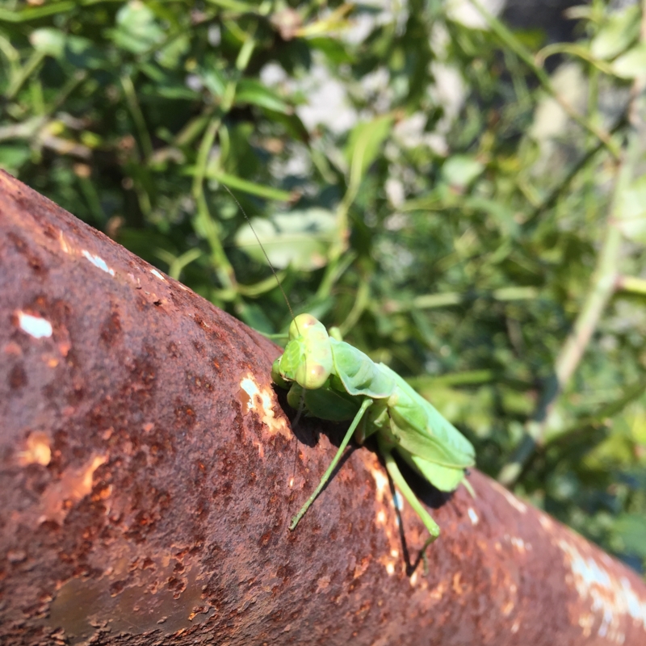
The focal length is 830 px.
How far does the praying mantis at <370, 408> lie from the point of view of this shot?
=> 17cm
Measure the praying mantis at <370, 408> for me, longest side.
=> 8cm
